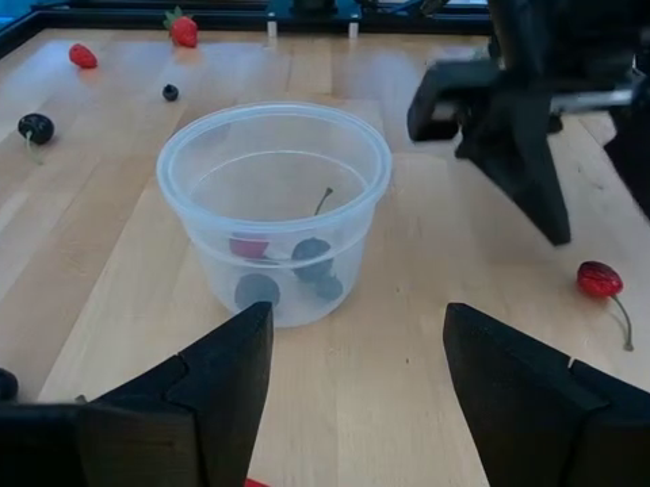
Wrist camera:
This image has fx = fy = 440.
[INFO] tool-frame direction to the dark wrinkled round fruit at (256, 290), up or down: Down
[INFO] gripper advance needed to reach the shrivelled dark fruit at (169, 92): 36.1 cm
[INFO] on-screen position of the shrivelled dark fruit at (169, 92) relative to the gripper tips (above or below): Above
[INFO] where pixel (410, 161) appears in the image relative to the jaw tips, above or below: Above
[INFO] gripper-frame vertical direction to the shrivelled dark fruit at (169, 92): Up
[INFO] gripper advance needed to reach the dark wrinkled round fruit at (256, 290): 8.6 cm
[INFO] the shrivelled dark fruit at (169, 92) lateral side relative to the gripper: Left
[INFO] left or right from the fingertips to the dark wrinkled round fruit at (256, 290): Left
